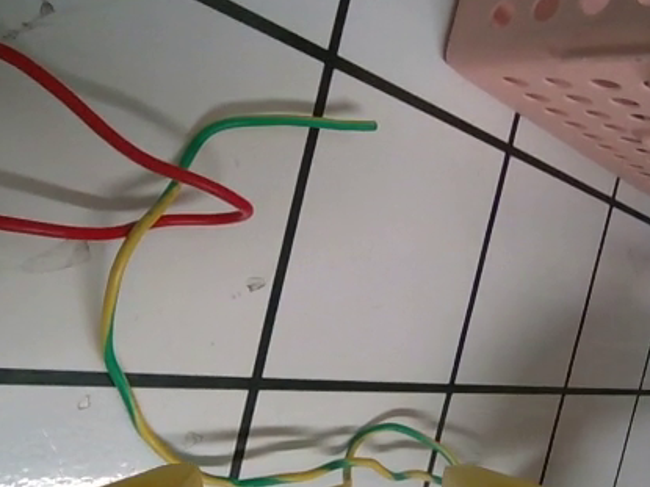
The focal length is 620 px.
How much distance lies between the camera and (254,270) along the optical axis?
180 millimetres

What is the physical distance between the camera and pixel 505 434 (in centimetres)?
28.7

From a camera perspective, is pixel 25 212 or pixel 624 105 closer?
pixel 25 212

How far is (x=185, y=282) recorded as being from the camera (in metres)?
0.17

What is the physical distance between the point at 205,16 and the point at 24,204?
0.07 metres

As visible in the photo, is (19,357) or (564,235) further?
(564,235)

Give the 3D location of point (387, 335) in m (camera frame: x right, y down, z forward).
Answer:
(0.022, 0.033, 0.222)

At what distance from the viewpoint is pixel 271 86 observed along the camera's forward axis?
0.571 ft

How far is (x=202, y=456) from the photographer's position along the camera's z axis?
0.584 ft

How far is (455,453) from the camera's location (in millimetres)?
263

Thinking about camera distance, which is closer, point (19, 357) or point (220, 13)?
point (19, 357)

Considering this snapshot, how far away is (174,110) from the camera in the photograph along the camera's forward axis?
156 mm

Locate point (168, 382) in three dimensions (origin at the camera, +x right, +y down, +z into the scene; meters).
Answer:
(-0.043, 0.038, 0.167)

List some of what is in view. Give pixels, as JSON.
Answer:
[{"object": "red cable", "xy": [58, 91]}]

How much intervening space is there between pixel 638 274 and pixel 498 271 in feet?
0.46

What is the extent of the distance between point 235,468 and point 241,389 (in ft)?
0.09

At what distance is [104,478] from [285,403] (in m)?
0.06

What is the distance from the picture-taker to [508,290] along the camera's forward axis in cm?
26.9
